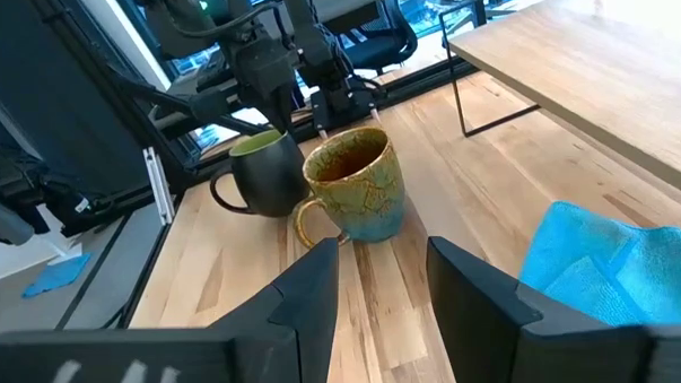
**Depth of the spot at pixel (250,200) from the viewer? Roughly is fine.**
49 cm

**Compute the depth of the spot at pixel (425,226) in camera coordinates. Roughly is fine.**
43 cm

**What's the range from the camera to the crumpled blue cloth at (617,269)? Roughly is fine.**
28 cm

